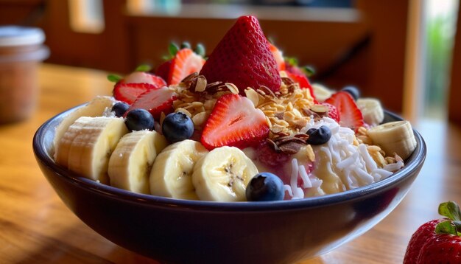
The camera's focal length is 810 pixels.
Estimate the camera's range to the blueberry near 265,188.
~35.0 centimeters.
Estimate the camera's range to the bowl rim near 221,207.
~33.6 centimeters.
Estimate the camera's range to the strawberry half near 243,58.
~43.0 centimeters.
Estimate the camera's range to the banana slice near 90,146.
~37.5 centimeters.
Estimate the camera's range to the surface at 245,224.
~34.0 centimeters.
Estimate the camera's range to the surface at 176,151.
~37.4 centimeters.
